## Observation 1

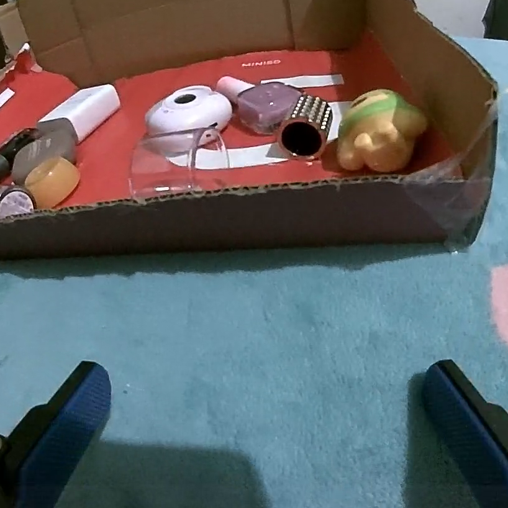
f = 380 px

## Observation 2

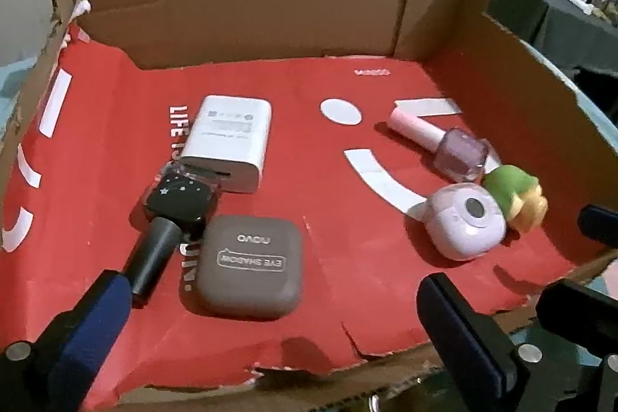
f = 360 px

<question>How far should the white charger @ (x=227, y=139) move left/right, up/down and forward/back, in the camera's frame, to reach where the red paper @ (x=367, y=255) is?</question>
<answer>Right 75 millimeters, down 62 millimeters and back 15 millimeters</answer>
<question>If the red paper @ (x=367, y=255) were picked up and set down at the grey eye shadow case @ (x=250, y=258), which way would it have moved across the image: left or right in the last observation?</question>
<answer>Left</answer>
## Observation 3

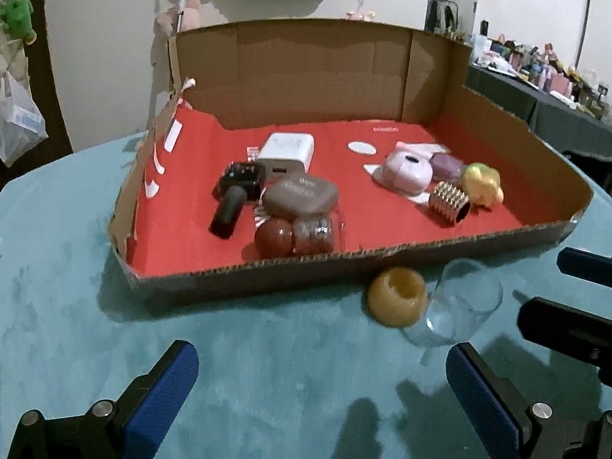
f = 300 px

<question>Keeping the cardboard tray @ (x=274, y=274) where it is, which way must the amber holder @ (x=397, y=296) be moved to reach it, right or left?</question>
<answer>Left</answer>
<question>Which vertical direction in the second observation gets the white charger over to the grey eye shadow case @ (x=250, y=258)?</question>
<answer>Down</answer>
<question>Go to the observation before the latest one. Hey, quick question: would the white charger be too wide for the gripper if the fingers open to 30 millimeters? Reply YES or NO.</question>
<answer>YES</answer>
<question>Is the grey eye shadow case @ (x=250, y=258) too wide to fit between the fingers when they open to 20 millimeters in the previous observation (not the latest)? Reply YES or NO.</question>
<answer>YES</answer>
